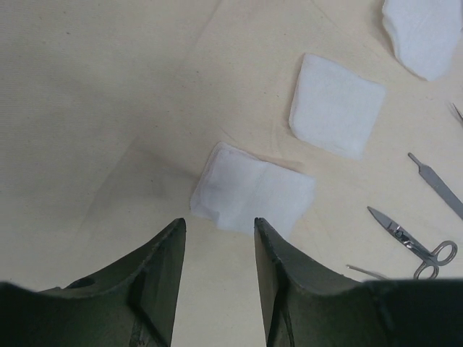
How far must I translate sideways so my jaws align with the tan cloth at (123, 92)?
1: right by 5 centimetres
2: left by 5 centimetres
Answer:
2
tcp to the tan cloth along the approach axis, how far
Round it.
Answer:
4 centimetres
